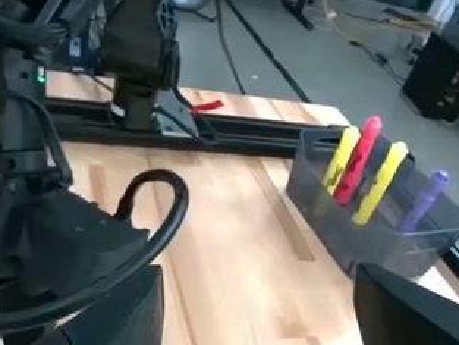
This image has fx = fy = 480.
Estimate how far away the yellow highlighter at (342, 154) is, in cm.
55.0
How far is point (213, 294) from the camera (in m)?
0.452
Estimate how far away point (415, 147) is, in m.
2.992
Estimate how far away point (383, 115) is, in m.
3.268
